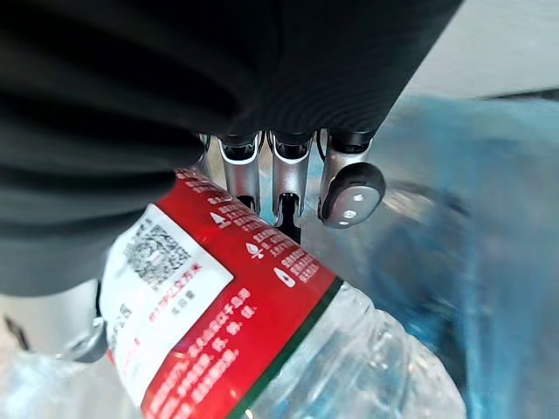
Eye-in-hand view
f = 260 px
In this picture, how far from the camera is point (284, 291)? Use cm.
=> 7.8 centimetres.
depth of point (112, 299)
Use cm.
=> 8.3 centimetres.
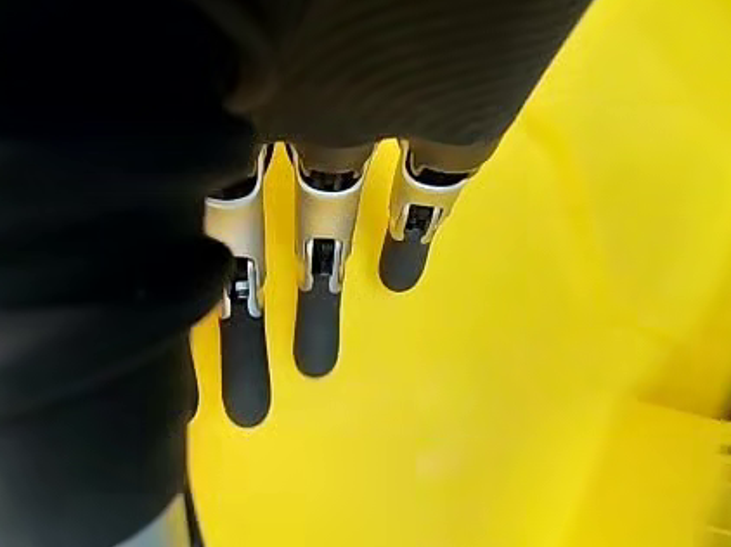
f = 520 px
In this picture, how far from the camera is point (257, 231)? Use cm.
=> 13.0 centimetres.
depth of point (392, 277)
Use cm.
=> 16.9 centimetres.
